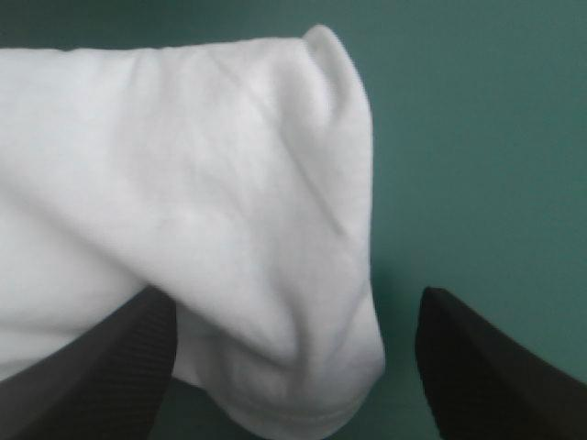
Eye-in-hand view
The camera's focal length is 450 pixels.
Taking 0.055 m as the threshold, is the surface at 17,302 beyond it from the camera? Yes or no?
=> Yes
Order the surface at 60,202 and the surface at 537,106 by distance to the camera: which is closest?
=> That would be the surface at 60,202.
Distance from camera: which is greater, the surface at 470,90 or the surface at 430,299?
=> The surface at 470,90 lies farther out.
How far off is the surface at 233,104 from whoever took this picture?
=> Roughly 0.124 m from the viewpoint.
How far away from the viewer does the surface at 144,210 sit?
=> Roughly 0.117 m.
What's the spatial distance between the surface at 60,202 and the surface at 17,302?
=> I get 0.028 m.
How far is it from the surface at 430,299 over to the surface at 537,106?
=> About 0.084 m apart.
